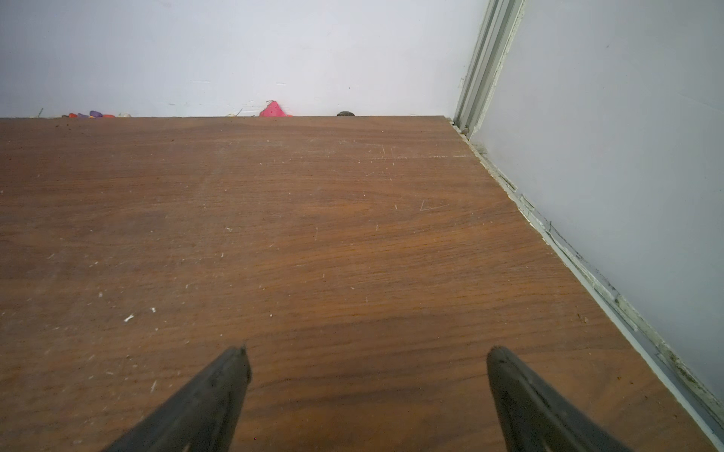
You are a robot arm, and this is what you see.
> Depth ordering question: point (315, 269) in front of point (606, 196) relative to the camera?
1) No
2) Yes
2
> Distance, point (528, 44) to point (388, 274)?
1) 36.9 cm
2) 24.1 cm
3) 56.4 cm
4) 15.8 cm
1
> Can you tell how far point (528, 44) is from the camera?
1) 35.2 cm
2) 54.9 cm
1
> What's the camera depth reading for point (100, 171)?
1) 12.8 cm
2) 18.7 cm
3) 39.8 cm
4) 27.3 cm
4
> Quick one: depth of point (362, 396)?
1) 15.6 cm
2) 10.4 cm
1
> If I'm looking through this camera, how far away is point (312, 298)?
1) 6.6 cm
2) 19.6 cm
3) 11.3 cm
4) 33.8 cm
2
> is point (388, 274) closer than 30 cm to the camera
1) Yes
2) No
1
